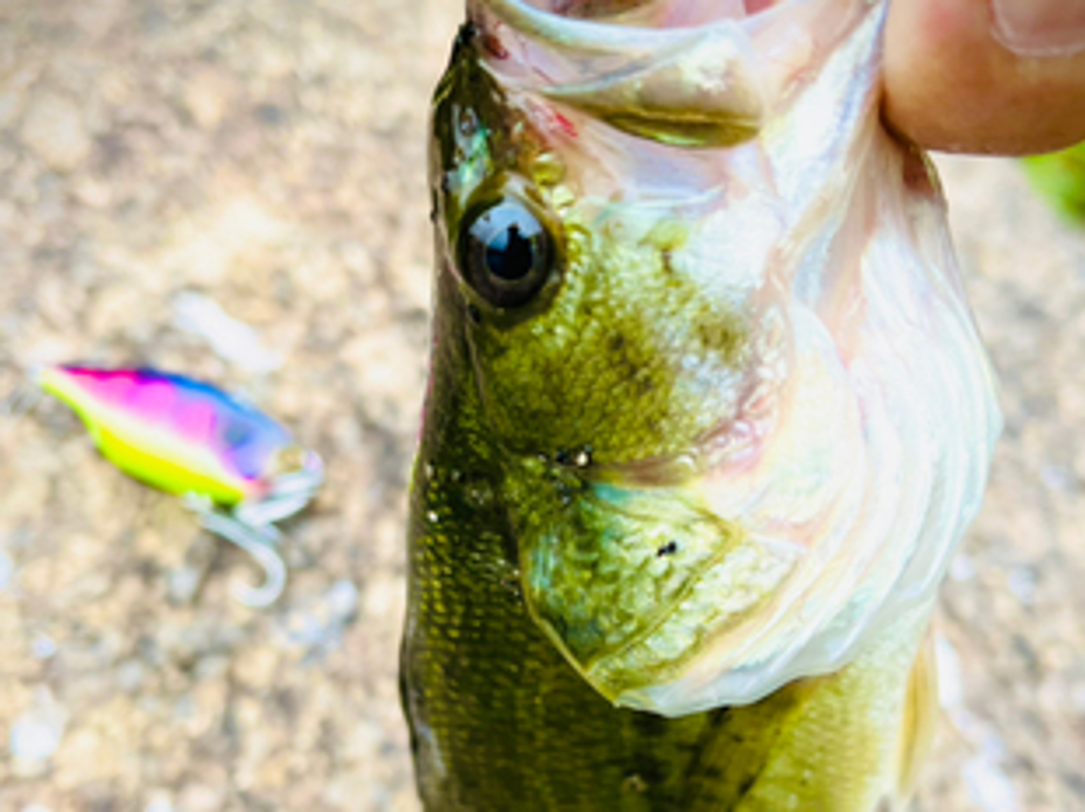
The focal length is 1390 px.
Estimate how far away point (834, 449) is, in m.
0.124
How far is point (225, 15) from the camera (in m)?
0.278
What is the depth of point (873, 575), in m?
0.130
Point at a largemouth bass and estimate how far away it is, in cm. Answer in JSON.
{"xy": [666, 533], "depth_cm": 12.5}
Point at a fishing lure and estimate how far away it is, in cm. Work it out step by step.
Location: (197, 456)
Endpoints: (50, 365), (292, 516)
Apparent span = sqrt((292 - 50)^2 + (516 - 365)^2) = 285 px
Real span ≈ 4.5 cm
Depth = focal length * real span / apparent span = 1390 * 4.5 / 285 = 21.9 cm
